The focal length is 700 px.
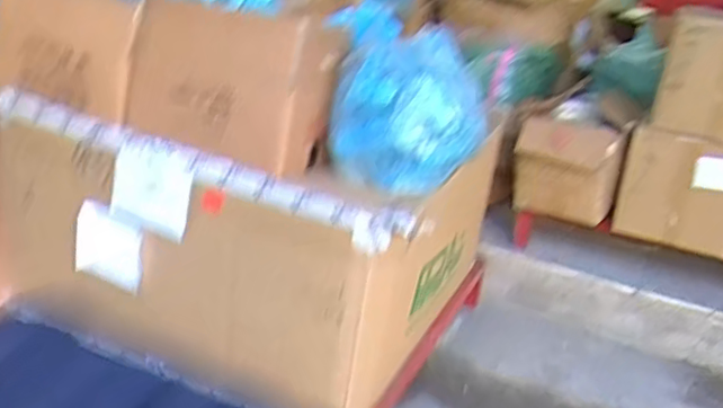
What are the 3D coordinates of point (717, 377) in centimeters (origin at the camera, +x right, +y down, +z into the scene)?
(112.6, 54.6, 222.0)

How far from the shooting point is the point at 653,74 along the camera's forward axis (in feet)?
7.319

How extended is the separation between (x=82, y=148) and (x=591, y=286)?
160.8 cm

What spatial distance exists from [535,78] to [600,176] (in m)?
0.513

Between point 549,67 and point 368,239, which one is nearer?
point 368,239

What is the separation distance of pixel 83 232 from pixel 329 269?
2.064 feet

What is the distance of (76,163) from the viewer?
160.0cm

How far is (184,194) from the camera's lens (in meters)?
1.500

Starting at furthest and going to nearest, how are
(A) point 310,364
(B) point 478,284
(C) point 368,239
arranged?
(B) point 478,284
(A) point 310,364
(C) point 368,239

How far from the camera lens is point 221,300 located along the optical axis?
1547 millimetres

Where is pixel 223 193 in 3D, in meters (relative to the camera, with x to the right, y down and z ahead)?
(-0.286, -0.022, 1.455)

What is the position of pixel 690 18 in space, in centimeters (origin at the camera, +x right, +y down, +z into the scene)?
(79.9, -44.9, 170.5)

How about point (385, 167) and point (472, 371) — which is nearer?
point (385, 167)

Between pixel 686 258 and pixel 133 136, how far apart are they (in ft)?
5.933

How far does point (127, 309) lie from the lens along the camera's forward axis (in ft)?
5.359

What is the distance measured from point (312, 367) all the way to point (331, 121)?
21.03 inches

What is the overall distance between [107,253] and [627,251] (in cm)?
176.4

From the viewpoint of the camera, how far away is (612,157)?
1.964 meters

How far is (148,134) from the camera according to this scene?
1.526 meters

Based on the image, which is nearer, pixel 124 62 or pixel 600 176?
pixel 124 62

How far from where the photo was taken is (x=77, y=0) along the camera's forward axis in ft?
5.080

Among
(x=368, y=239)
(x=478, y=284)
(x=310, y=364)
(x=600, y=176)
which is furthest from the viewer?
(x=478, y=284)

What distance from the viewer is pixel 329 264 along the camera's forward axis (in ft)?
4.592
